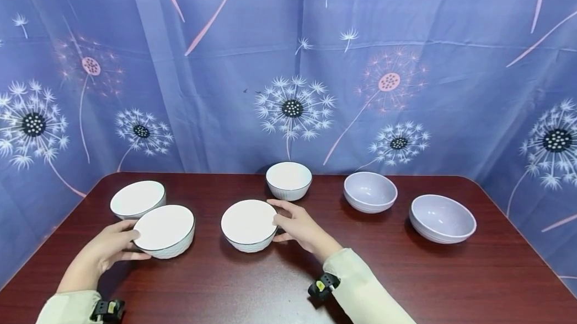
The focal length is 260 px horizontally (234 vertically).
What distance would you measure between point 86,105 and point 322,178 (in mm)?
605

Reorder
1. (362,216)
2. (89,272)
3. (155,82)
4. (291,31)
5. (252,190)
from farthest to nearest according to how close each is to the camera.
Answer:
(252,190)
(362,216)
(155,82)
(291,31)
(89,272)

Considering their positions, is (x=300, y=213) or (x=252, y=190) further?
(x=252, y=190)

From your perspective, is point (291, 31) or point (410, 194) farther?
point (410, 194)

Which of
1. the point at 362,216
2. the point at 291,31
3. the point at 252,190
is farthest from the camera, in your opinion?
the point at 252,190

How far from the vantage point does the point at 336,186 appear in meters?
0.686

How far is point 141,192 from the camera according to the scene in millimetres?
571

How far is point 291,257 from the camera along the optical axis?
1.723 feet

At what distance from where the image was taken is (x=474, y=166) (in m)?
0.692

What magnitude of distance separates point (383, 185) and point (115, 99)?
0.644m

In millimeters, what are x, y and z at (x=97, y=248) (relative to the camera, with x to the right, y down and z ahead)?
(-286, 145, 389)

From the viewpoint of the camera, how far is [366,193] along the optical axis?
0.620 m

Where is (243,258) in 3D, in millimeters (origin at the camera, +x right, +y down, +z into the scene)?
(-87, 210, 519)

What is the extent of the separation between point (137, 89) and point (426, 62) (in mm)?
592

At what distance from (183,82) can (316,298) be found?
0.516m

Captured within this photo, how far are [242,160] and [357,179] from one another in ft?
0.956

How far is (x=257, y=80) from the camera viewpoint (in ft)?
1.753

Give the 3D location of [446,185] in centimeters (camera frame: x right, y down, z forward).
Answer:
(40.9, 6.6, 70.4)

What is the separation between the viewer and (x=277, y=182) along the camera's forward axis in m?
0.622

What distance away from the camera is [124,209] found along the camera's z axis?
1.759 feet

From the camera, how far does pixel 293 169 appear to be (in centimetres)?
62.7

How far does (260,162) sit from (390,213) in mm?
342

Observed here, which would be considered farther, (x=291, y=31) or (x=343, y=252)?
(x=291, y=31)
